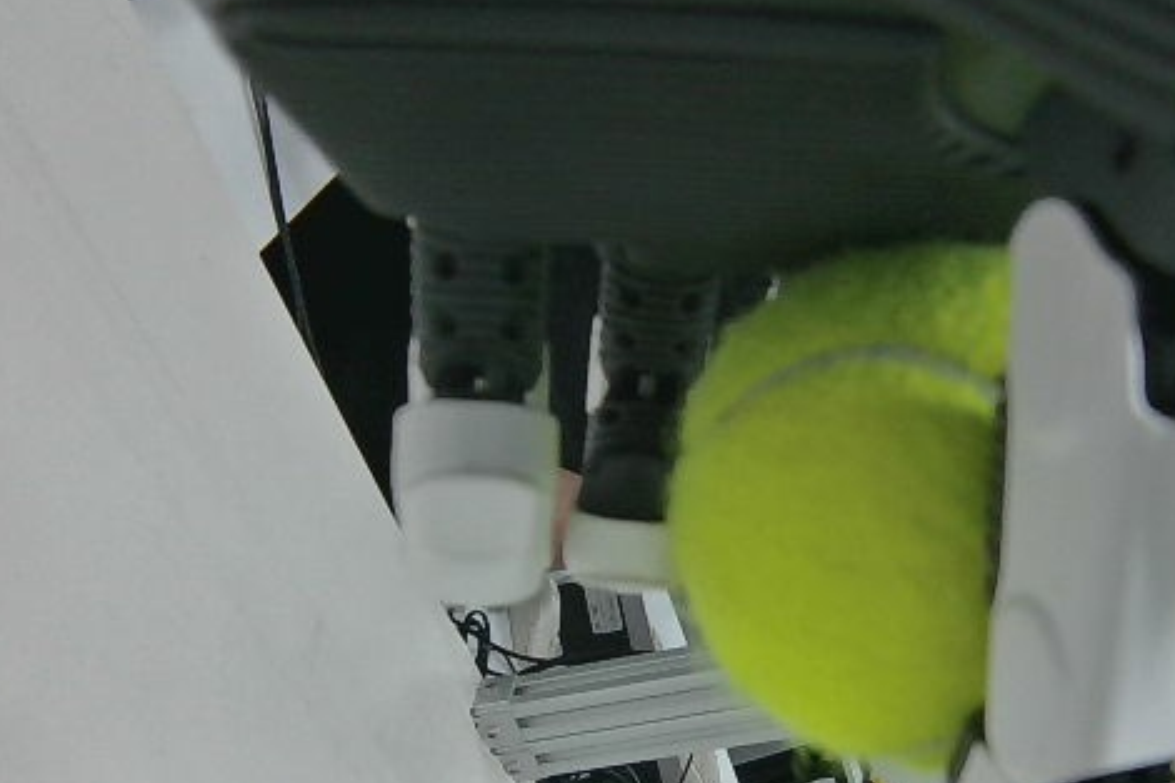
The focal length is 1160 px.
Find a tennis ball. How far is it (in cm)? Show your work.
Location: (836, 474)
Endpoints: (816, 741), (851, 257)
Span in pixels = sqrt((851 - 816)^2 + (741 - 257)^2) = 485 px
Physical span ≈ 4.8 cm
Distance from the camera = focal length * physical span / span in pixels = 1160 * 4.8 / 485 = 11.5 cm
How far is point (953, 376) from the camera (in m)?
0.103
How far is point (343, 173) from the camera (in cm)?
9.3
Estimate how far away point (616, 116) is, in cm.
8.4
